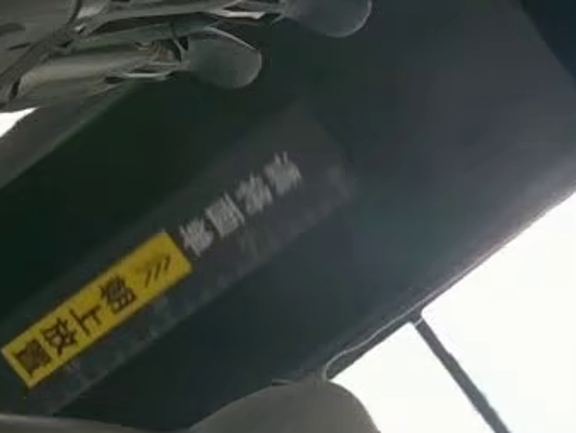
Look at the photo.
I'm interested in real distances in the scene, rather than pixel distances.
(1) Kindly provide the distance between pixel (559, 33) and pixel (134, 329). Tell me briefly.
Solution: Straight-line distance, pixel (559, 33) to pixel (134, 329): 22.5 cm.
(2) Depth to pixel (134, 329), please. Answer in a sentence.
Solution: Seen from the camera, pixel (134, 329) lies at a depth of 32.4 cm.
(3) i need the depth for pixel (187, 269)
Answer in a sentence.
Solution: Pixel (187, 269) has a depth from the camera of 32.1 cm.
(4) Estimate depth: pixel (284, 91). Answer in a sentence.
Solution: The distance between the lens and pixel (284, 91) is 31.3 cm.
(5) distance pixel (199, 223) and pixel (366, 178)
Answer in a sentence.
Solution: Pixel (366, 178) lies at a distance from pixel (199, 223) of about 7.5 cm.
